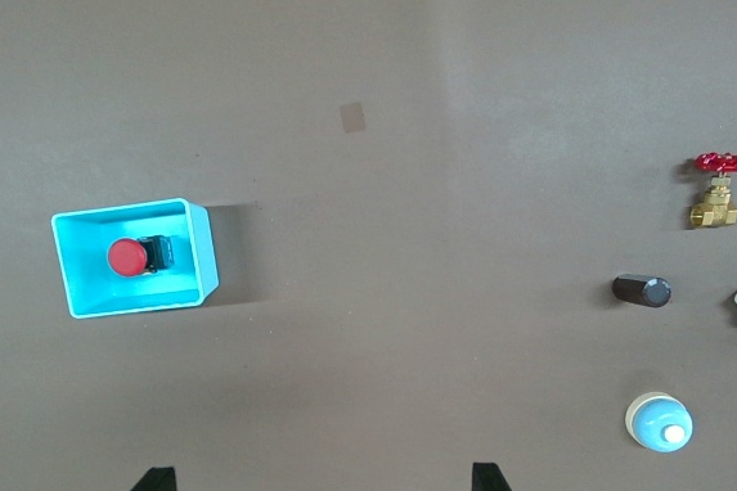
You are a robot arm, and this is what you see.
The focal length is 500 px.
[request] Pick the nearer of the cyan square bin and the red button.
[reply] the red button
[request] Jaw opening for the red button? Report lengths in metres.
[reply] 0.039 m
